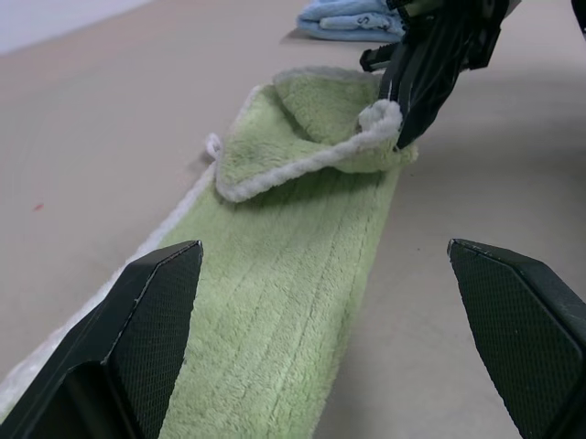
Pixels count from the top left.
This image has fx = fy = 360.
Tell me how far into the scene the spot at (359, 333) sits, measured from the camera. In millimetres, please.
137 mm
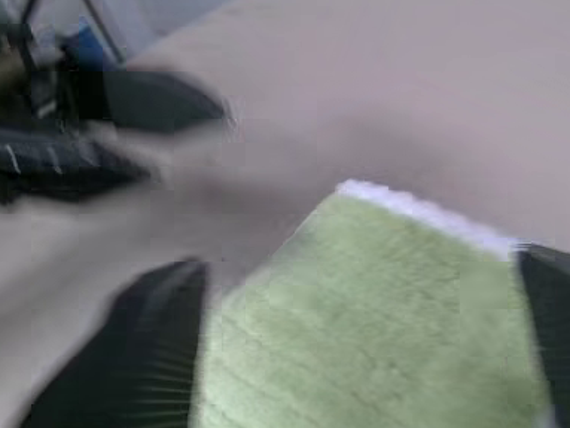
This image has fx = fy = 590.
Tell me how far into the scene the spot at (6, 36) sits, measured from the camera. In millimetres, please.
229 mm
